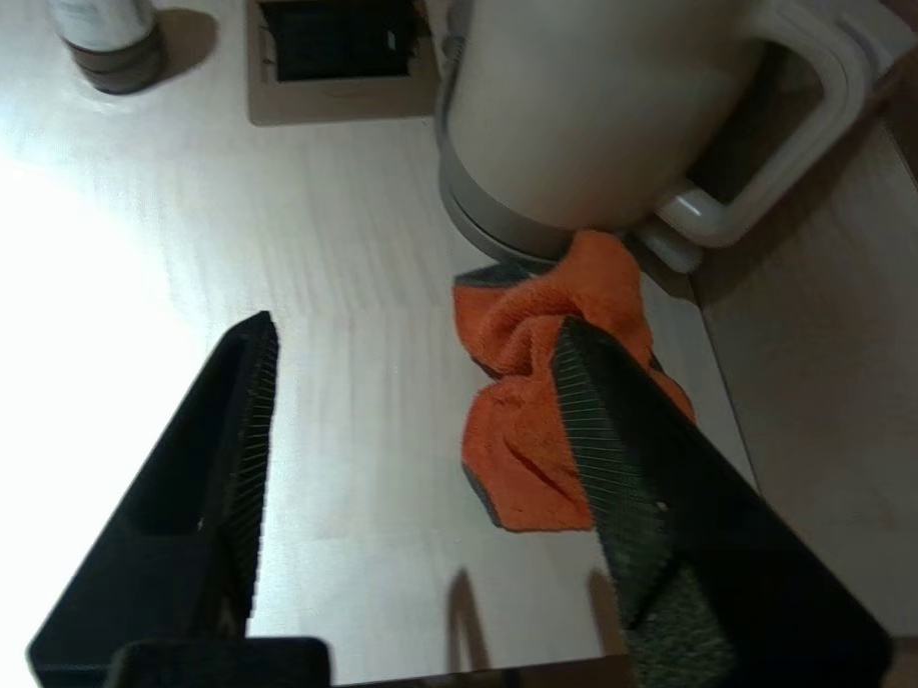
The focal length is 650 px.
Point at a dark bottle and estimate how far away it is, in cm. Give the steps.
Location: (105, 36)
Opposite edges: (68, 47), (164, 47)
Size in the image = 164 - 68 = 96 px
True size ≈ 6.1 cm
Distance = focal length · true size / size in the image = 650 · 6.1 / 96 = 41.3 cm
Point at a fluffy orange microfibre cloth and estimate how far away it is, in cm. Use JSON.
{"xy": [514, 306], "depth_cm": 33.3}
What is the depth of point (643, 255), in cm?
40.3
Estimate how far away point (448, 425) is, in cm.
36.4
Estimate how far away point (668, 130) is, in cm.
29.6
